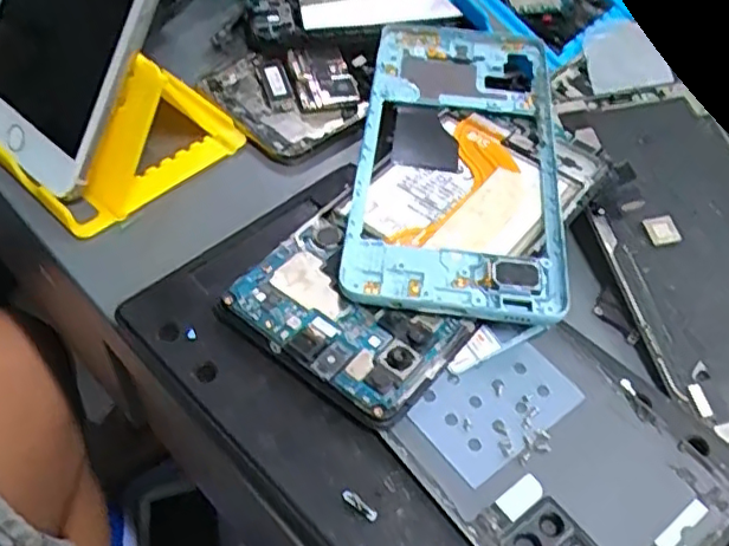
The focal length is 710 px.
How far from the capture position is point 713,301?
25.5cm

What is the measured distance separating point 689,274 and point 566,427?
0.293 ft

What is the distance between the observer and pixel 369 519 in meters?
0.19

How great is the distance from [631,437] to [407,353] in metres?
0.07

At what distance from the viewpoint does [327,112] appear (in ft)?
1.03

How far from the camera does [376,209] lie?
248mm

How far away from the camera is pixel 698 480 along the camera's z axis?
0.674 feet

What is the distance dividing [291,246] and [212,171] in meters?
0.07

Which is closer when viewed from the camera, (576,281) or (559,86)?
(576,281)

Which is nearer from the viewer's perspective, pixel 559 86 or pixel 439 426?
pixel 439 426

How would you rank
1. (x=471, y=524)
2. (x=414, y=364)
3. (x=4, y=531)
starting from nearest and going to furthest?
(x=471, y=524) → (x=414, y=364) → (x=4, y=531)

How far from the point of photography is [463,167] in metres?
0.27

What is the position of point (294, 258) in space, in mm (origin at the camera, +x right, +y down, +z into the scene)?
(-23, -5, 236)

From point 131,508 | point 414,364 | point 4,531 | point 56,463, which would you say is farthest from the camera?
point 131,508

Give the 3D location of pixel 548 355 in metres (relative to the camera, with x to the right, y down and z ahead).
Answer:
(0.059, 0.026, 0.229)

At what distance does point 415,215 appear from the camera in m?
0.25

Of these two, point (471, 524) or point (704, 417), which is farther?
point (704, 417)

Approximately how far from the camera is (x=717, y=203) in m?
0.28

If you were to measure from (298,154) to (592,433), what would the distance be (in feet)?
0.53

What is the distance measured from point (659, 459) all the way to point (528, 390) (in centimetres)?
4.2

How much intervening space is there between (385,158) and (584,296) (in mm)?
90

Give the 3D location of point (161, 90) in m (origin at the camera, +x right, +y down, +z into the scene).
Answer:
(-0.072, -0.065, 0.252)

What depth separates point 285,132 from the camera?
30.7 cm
